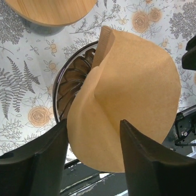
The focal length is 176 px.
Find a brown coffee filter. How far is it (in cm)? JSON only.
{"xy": [128, 94], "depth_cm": 14.2}
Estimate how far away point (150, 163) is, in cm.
6.6
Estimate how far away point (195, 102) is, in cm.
46.1
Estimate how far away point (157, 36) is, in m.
0.398
